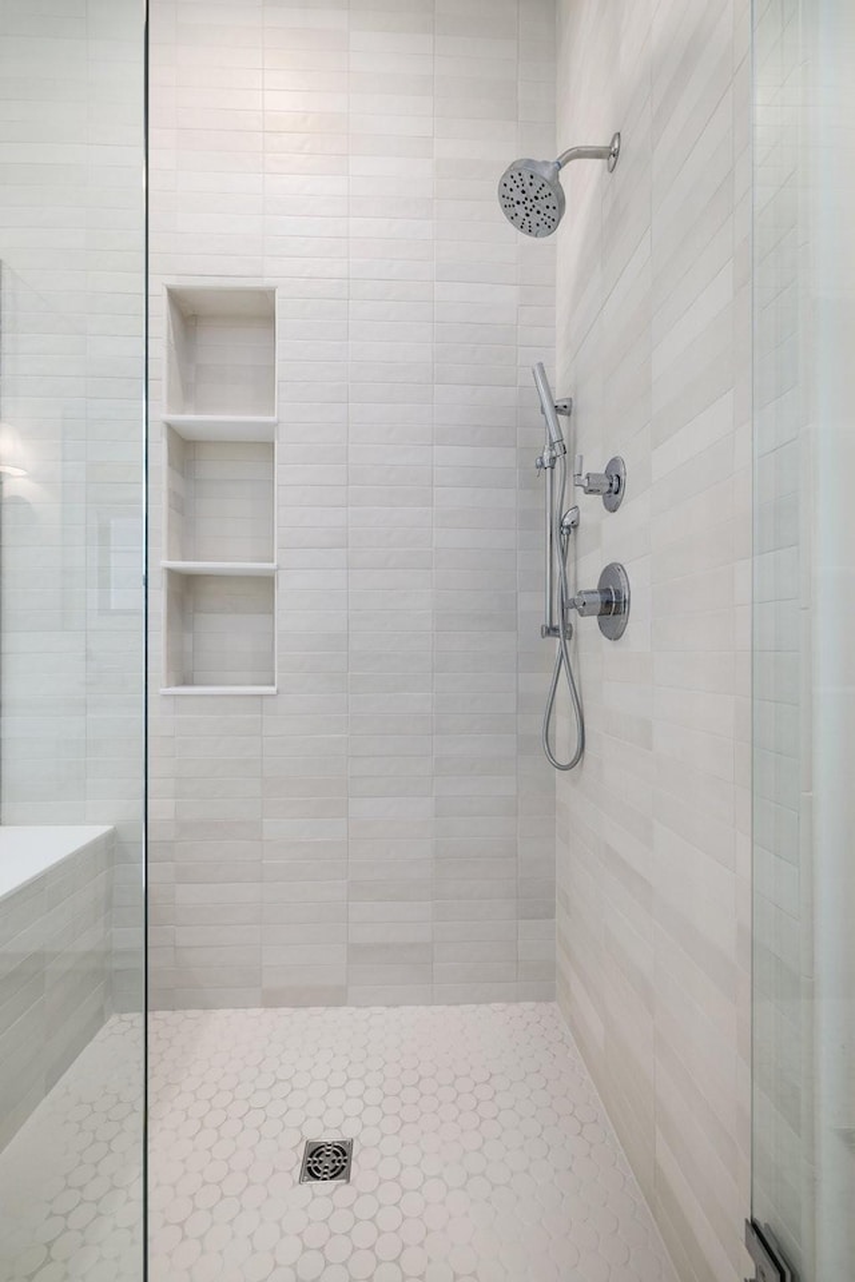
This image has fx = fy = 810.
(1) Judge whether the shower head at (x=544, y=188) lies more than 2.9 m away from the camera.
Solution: No.
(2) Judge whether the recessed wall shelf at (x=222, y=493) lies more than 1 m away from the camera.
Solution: Yes.
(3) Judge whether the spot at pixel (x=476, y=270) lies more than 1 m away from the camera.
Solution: Yes.
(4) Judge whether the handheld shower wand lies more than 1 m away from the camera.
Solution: Yes.
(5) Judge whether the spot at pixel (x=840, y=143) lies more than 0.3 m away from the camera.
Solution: Yes.
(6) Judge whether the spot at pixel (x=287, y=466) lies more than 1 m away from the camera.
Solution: Yes.
